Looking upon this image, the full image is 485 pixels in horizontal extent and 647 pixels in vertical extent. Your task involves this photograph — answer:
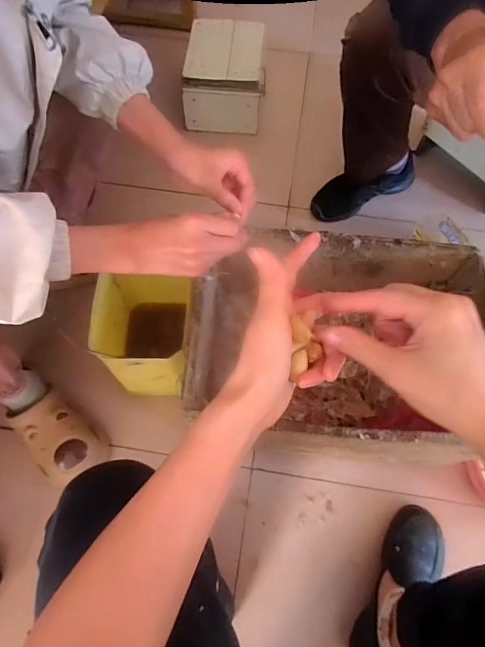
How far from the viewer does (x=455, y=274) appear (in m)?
0.714

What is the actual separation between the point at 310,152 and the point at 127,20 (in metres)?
0.737

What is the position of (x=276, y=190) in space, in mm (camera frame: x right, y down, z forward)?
(84, -328, 1025)

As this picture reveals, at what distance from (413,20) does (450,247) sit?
346 mm

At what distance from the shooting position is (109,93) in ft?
1.494

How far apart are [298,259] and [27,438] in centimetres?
58.3

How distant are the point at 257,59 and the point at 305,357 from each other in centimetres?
96.6

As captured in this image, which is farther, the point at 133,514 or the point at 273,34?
the point at 273,34

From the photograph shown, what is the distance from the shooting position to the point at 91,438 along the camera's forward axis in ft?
2.322

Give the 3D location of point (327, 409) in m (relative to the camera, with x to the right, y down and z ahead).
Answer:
(0.149, 0.150, 0.728)

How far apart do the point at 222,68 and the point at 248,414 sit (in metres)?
0.986

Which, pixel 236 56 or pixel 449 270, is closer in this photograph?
pixel 449 270

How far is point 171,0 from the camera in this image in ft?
4.274

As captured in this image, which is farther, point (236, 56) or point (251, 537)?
point (236, 56)

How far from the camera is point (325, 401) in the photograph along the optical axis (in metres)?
0.732

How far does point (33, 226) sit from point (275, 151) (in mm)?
871

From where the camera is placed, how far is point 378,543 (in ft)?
2.227

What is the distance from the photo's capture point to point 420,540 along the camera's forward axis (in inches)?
25.23

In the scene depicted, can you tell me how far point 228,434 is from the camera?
0.873ft

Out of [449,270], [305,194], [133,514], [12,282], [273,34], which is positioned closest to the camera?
[133,514]

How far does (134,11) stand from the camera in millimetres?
1267

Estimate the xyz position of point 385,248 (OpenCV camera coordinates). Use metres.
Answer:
(0.235, -0.123, 0.684)

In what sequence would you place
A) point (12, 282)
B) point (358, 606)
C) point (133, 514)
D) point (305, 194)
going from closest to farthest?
1. point (133, 514)
2. point (12, 282)
3. point (358, 606)
4. point (305, 194)
